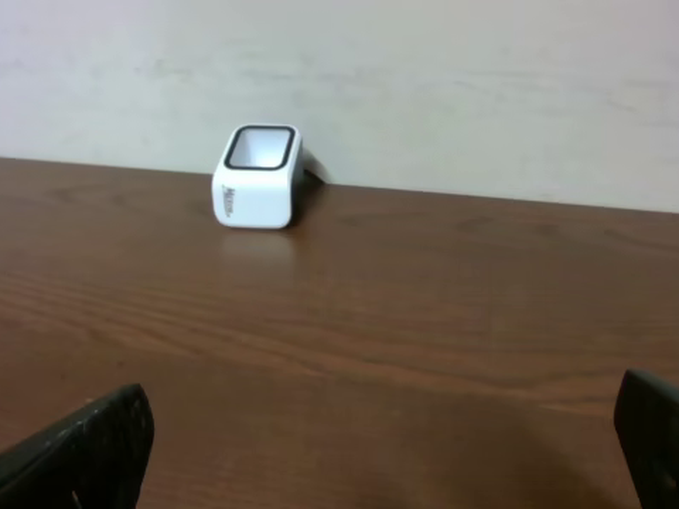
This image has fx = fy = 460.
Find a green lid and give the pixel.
Green lid not visible
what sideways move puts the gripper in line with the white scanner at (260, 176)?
4.7 in to the left
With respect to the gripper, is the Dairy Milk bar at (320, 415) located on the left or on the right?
No Dairy Milk bar in view
